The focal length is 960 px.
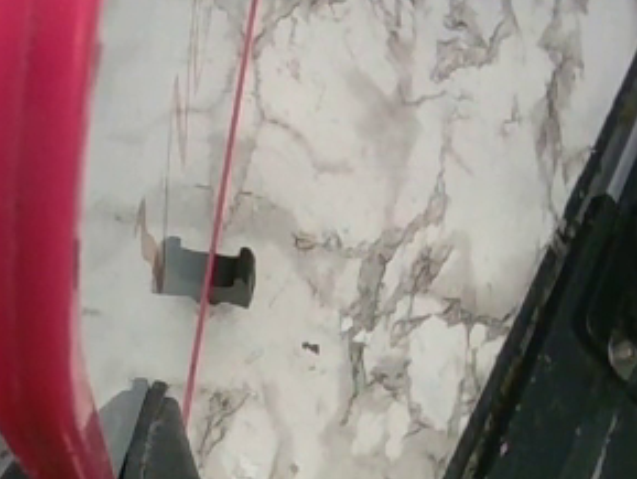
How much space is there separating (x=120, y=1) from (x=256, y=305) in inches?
5.39

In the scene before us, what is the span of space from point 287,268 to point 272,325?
0.029m

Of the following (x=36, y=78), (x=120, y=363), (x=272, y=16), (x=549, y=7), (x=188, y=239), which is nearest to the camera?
(x=36, y=78)

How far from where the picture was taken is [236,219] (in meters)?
0.403

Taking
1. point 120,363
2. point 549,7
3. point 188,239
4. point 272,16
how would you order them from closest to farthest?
point 120,363 → point 188,239 → point 272,16 → point 549,7

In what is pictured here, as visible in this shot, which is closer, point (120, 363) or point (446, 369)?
point (120, 363)

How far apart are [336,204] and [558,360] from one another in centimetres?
16.3

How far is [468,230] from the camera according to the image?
20.18 inches

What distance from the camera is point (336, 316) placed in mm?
428

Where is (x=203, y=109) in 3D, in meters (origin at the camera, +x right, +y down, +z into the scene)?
(-0.050, -0.055, 0.409)

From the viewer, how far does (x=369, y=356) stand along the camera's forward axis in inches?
17.14

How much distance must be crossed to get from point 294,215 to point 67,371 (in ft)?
1.191

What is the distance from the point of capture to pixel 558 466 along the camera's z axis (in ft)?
1.659

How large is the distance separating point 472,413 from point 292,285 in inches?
4.84

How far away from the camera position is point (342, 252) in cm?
44.2

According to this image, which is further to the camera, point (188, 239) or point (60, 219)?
point (188, 239)

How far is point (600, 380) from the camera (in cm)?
54.9

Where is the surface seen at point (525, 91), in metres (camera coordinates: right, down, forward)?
(0.116, -0.085, 0.589)

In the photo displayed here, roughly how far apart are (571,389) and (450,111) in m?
0.160

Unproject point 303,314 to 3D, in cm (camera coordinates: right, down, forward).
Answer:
(-0.8, 3.3, 41.5)

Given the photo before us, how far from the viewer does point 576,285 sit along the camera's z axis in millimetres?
553

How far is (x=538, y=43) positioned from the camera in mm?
615
